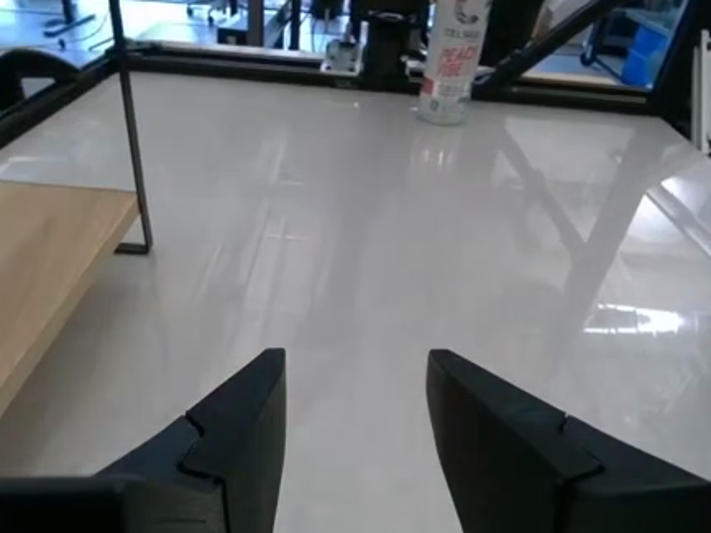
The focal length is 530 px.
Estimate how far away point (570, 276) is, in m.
0.393
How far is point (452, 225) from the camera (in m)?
0.441
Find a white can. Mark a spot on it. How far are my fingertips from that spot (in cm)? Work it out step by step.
Where the fingertips would meet: pixel (357, 373), depth ≈ 11.0 cm
White can: pixel (465, 23), depth ≈ 56.6 cm
Ahead = object depth - fingertip depth = 56.6 - 11.0 = 45.6 cm
Right of the fingertips ≈ 15.8 cm
Down from the fingertips ≈ -29.4 cm
Distance = √(ahead² + right² + down²) = √(45.6² + 15.8² + (-29.4)²) = 56.5 cm
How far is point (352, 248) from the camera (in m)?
0.403
